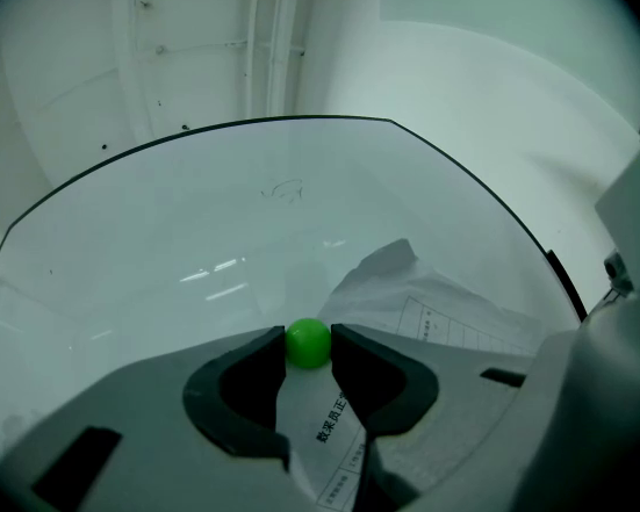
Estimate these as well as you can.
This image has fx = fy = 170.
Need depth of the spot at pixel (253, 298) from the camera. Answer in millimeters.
About 114 mm

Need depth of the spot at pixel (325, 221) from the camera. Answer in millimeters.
About 163 mm

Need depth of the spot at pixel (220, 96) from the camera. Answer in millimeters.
About 1255 mm

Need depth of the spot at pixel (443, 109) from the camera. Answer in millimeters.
About 629 mm

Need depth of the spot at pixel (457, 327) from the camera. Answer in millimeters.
About 123 mm

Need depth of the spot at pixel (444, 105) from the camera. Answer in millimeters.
About 612 mm

